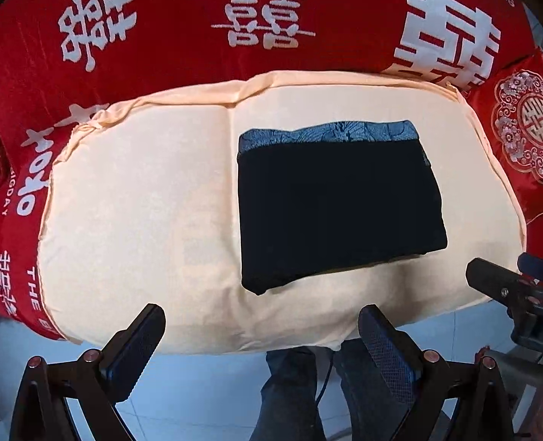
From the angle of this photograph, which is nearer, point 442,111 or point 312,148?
point 312,148

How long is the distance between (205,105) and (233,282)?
0.344m

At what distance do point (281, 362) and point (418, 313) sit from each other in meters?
0.411

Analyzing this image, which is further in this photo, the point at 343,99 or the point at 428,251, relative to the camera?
the point at 343,99

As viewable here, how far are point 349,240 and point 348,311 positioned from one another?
0.411 ft

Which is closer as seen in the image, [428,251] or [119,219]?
[428,251]

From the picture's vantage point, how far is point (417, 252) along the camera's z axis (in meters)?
0.248

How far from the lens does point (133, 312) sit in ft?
0.997

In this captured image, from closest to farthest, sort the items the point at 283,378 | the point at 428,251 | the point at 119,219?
the point at 428,251, the point at 119,219, the point at 283,378

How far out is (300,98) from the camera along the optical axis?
40.2 cm

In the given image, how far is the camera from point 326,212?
26.3 centimetres

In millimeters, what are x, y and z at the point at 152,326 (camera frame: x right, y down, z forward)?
(-55, 49, 90)

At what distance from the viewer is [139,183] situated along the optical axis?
357mm

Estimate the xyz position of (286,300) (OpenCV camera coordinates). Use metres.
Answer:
(0.021, 0.111, 0.313)

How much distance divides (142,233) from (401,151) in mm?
399

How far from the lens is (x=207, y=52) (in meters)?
0.352

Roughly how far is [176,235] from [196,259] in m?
0.048

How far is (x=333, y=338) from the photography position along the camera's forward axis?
0.327 m

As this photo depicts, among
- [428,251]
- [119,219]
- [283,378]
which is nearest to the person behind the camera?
[428,251]

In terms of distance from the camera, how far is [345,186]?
26.8cm

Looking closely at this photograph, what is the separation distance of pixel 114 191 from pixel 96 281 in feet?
0.547

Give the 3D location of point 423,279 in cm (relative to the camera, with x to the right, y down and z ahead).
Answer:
(24.5, 8.9, 30.7)

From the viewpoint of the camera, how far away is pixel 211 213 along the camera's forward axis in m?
0.350
